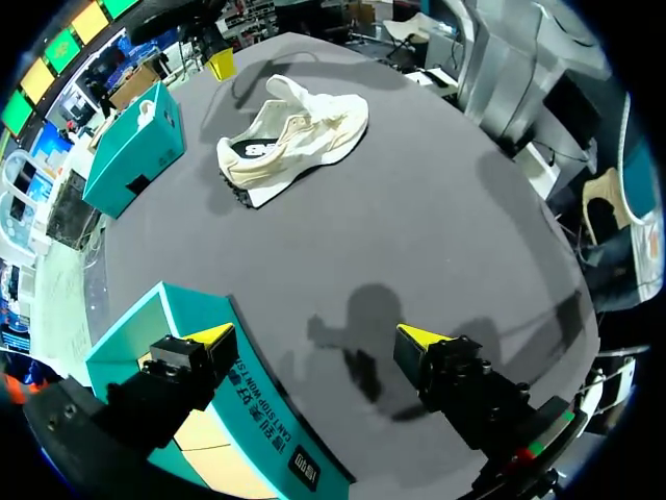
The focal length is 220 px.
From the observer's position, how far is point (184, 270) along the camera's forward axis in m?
0.333

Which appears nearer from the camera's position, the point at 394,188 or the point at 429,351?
the point at 429,351

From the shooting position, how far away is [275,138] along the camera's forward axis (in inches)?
13.23

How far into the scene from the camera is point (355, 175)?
348mm

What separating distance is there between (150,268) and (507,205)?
707 millimetres

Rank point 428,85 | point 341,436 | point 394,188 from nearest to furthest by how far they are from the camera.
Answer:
point 341,436, point 394,188, point 428,85

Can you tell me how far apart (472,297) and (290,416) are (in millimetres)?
309

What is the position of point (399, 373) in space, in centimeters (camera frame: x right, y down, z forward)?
(9.9, 16.7, 25.1)

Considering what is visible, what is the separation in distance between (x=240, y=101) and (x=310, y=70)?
22.0 centimetres

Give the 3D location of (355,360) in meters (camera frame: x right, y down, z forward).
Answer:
(0.039, 0.148, 0.265)

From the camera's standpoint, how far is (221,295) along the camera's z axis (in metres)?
0.313

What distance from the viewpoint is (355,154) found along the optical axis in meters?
0.361

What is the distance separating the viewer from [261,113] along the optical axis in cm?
28.8

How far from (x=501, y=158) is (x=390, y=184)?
0.929 ft

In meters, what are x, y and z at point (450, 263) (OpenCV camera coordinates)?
(0.183, 0.020, 0.287)

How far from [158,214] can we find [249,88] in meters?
0.433

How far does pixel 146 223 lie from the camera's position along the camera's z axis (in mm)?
383

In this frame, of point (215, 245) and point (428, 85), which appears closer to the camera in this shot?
point (215, 245)

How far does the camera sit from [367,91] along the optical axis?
0.419 meters

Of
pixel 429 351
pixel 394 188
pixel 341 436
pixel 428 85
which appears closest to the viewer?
pixel 429 351

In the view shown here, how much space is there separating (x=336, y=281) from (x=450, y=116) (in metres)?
0.444

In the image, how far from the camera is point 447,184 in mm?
324

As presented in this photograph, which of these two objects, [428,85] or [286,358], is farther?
[428,85]
